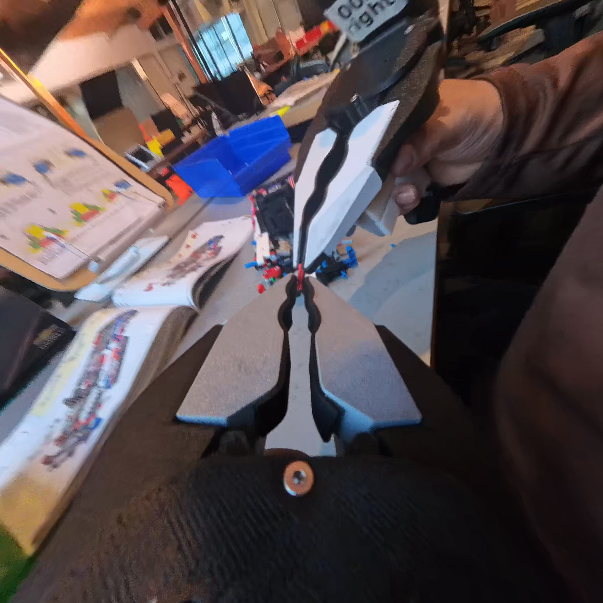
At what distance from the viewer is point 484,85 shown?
0.17 meters

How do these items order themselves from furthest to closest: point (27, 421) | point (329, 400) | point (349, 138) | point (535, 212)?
point (535, 212) → point (27, 421) → point (349, 138) → point (329, 400)

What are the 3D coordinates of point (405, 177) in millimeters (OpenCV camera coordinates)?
(79, -95, 193)

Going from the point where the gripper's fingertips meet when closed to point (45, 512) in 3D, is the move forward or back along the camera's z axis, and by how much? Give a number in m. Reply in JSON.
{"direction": "forward", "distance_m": 0.066}

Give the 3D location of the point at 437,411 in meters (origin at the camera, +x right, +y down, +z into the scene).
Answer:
(0.036, 0.029, 0.066)

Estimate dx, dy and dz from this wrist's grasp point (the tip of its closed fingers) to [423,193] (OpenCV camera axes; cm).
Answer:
(10.2, -7.5, 5.9)

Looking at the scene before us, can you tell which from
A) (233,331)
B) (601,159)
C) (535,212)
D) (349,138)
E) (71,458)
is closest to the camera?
(233,331)

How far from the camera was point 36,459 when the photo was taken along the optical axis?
268 millimetres

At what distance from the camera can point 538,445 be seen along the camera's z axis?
137mm

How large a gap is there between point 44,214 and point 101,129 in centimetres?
166.8

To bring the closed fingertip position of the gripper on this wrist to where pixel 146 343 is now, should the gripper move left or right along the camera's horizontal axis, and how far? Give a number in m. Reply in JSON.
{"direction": "left", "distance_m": 0.183}

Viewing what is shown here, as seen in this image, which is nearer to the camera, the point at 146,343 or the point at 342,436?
the point at 342,436

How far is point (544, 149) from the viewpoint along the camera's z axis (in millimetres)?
193

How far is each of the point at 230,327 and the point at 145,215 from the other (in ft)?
1.98

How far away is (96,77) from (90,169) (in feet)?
5.04

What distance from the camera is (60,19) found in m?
3.88

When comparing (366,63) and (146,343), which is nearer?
(366,63)

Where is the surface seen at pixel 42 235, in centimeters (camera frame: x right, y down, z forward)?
(-45.7, -11.6, 44.7)

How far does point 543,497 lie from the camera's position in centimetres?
12.6

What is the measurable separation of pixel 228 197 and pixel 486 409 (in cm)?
69.8

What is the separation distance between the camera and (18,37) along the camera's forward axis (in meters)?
4.30

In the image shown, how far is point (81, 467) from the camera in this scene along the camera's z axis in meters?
0.24

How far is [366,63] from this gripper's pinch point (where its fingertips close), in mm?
145

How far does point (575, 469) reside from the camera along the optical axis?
11.8 centimetres

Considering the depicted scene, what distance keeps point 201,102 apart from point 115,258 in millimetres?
5572

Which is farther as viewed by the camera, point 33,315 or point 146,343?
point 33,315

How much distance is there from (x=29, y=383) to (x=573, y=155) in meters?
0.76
